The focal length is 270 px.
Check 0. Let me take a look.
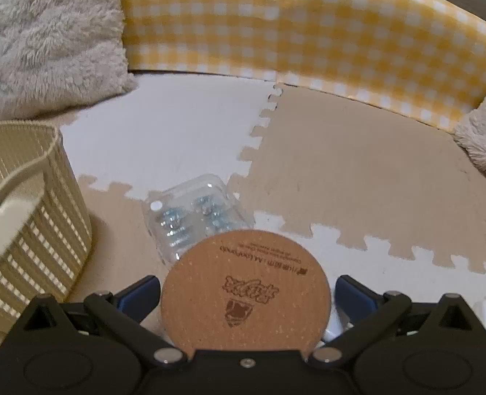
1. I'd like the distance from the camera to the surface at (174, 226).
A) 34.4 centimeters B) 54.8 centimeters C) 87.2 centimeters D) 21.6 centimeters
D
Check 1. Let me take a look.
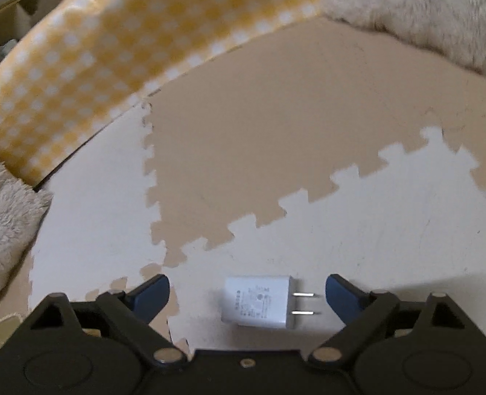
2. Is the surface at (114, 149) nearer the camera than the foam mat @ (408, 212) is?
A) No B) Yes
A
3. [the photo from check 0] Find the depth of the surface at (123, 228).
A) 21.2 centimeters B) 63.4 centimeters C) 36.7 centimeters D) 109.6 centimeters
A
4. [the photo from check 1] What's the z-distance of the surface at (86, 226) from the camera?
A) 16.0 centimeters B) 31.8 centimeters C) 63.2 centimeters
B
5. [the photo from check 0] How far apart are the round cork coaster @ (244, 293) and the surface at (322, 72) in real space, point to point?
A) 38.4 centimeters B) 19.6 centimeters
A
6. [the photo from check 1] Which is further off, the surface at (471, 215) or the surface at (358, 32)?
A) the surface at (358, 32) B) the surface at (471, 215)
A
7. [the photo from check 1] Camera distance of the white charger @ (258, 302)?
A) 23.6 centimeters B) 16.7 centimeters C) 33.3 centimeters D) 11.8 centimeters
B
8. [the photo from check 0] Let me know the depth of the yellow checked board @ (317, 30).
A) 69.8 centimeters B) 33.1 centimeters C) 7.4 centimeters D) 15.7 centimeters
B
